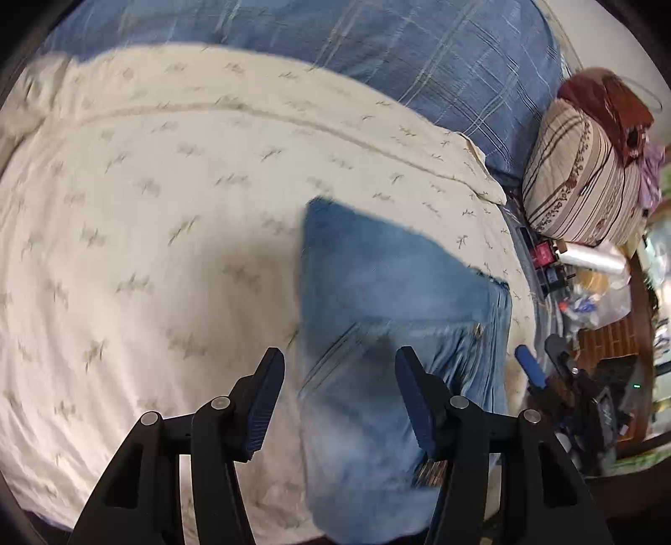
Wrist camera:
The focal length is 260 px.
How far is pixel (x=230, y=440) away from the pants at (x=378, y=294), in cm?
Somewhere around 12.8 cm.
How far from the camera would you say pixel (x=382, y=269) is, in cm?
About 17.7 cm.
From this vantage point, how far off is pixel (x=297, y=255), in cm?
Close to 17.6 cm.
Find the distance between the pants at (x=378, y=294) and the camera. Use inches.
About 6.7 in from the camera.
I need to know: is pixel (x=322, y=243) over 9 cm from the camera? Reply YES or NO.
YES.
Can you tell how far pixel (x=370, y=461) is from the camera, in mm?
I'd estimate 140 mm.
